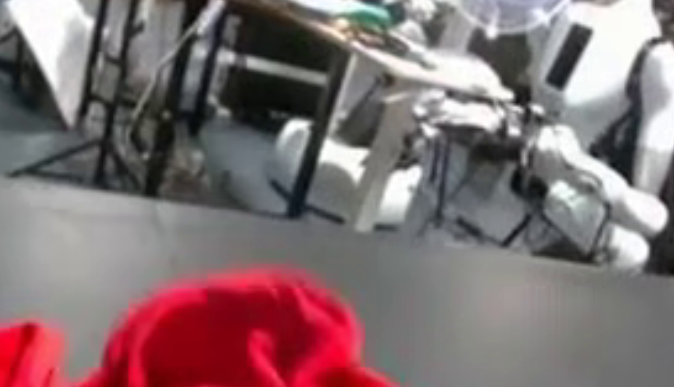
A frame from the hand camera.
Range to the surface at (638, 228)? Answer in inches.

Its depth is about 74.0 inches.

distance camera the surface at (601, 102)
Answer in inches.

Maybe 79.6 inches.

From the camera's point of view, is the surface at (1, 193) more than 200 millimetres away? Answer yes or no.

Yes

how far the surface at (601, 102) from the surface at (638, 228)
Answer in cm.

My estimate is 33.2 centimetres.

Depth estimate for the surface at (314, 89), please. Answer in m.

About 4.145 metres.

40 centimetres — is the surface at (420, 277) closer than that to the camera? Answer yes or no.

No

